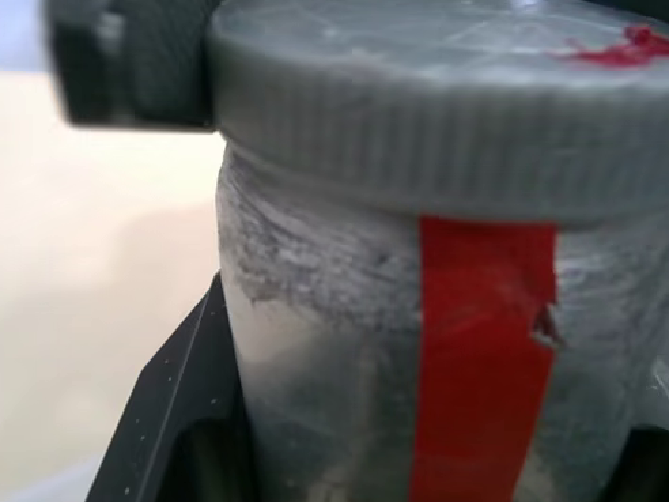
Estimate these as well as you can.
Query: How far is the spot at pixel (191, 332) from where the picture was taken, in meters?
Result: 0.07
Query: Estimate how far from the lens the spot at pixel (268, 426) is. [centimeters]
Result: 6
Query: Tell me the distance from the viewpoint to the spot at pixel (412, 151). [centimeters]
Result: 5
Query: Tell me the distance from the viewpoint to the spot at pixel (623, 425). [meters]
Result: 0.06
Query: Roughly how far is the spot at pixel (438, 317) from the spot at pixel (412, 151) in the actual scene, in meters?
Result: 0.02
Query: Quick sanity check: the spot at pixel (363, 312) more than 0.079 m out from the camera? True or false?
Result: false
